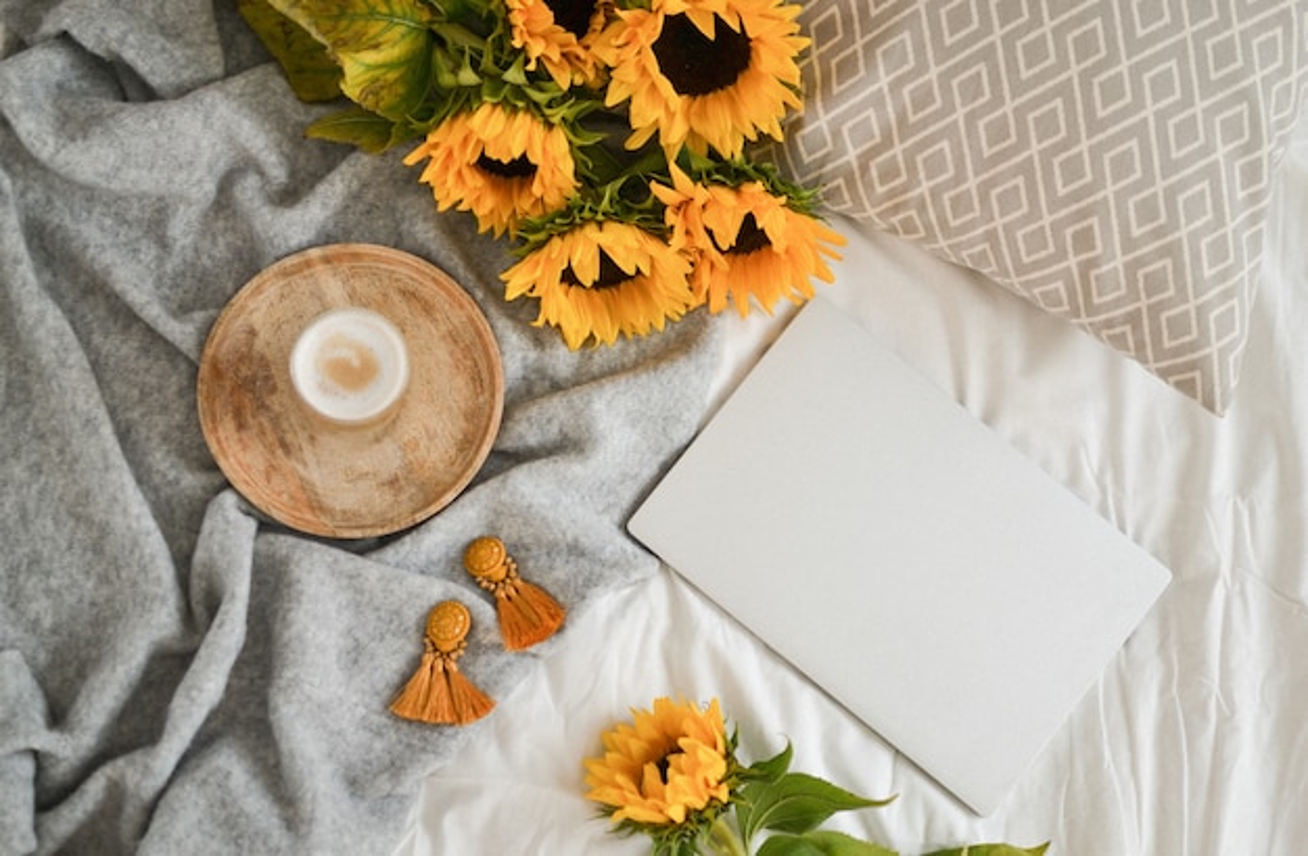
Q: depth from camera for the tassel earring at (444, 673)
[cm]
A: Approx. 115.5 centimetres
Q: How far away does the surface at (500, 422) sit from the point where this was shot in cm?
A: Approx. 118.3 centimetres
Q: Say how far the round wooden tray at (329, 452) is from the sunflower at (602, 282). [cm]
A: Approx. 21.7 centimetres
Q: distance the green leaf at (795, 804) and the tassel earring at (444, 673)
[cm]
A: Approx. 24.7 centimetres
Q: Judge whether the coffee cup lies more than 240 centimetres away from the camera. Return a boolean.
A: False
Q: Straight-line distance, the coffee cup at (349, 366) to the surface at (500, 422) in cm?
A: Approx. 10.9 centimetres
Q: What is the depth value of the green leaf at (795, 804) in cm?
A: Approx. 113.8 centimetres
